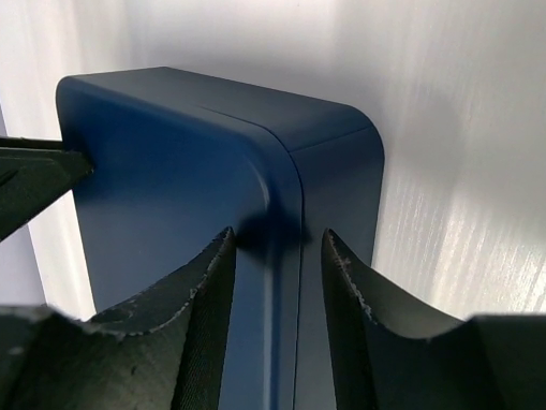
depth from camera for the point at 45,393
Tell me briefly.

The camera is 3.8 cm from the point at 45,393.

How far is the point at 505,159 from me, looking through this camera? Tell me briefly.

Approximately 13.7 cm.

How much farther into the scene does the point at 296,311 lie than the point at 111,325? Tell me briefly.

by 9.0 cm

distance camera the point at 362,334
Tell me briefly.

Its depth is about 7.2 cm.

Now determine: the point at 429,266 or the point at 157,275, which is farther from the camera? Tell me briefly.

the point at 157,275

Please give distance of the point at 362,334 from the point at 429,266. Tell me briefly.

The distance is about 11.1 cm.

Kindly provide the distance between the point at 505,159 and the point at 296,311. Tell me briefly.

My estimate is 9.0 cm.

